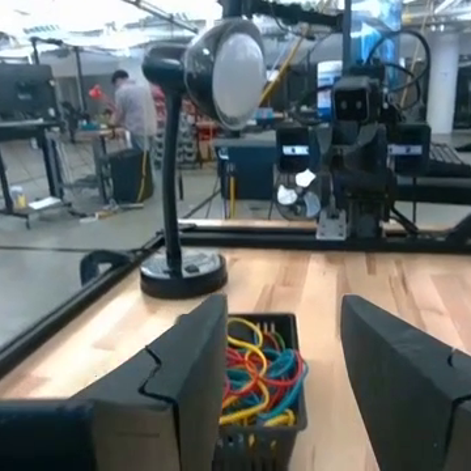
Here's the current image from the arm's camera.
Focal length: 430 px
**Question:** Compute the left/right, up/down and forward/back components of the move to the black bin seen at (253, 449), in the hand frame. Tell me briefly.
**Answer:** 1 cm left, 16 cm down and 11 cm forward, gripper frame.

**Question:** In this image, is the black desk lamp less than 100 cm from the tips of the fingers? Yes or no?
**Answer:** yes

